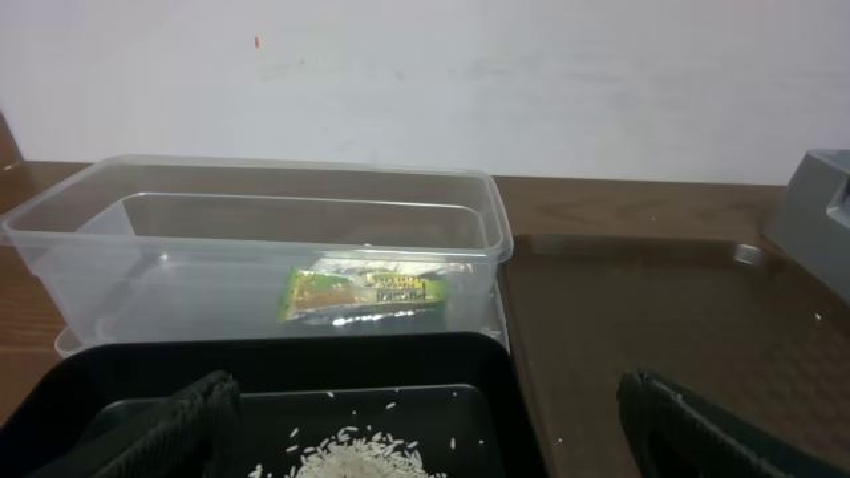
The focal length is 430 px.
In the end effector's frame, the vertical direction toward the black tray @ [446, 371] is down.
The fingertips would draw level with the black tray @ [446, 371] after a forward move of 15.3 cm.
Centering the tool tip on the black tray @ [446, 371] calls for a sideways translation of 1.3 cm to the right.
